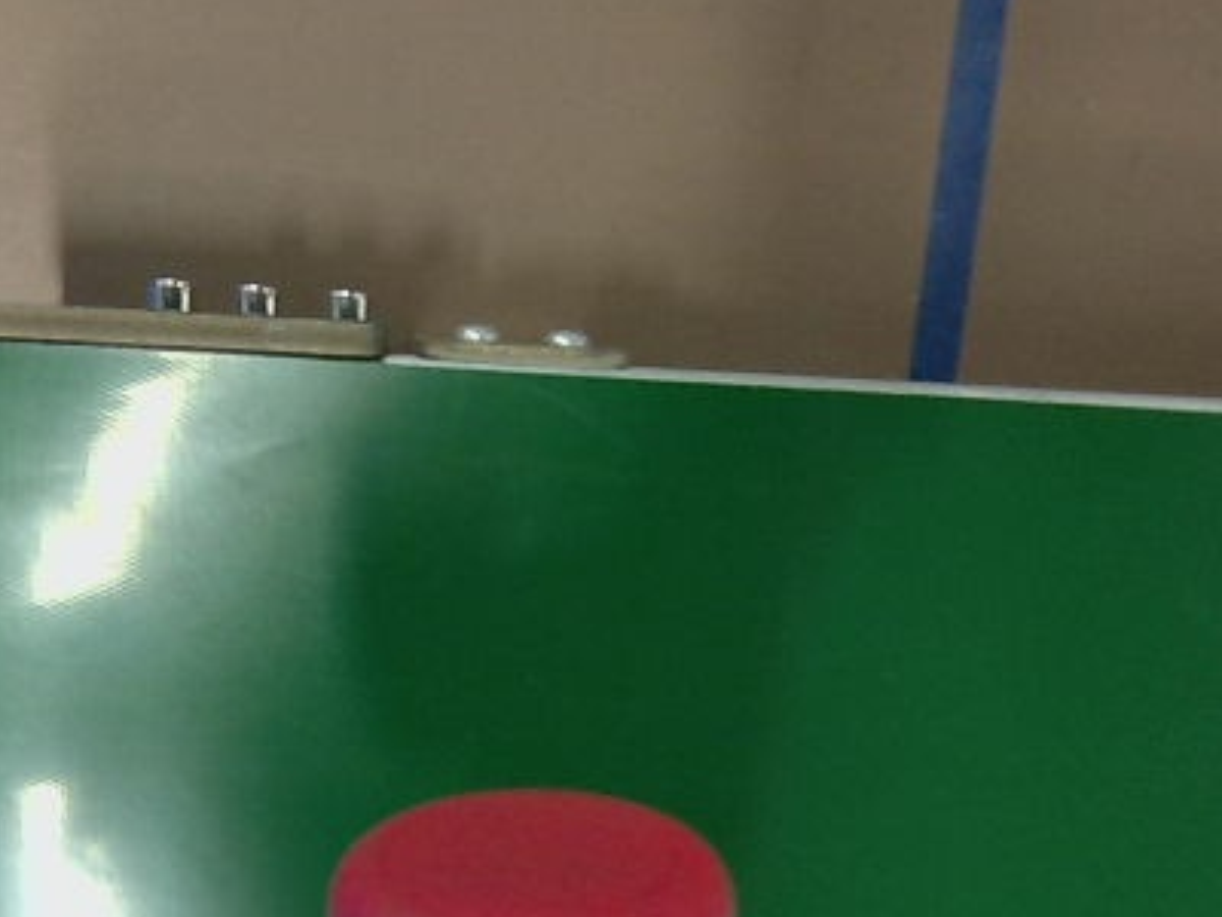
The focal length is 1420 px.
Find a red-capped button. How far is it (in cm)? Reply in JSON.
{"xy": [533, 909], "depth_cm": 14.1}
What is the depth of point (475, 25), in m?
0.280
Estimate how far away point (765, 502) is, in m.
0.231
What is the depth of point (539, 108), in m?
0.284
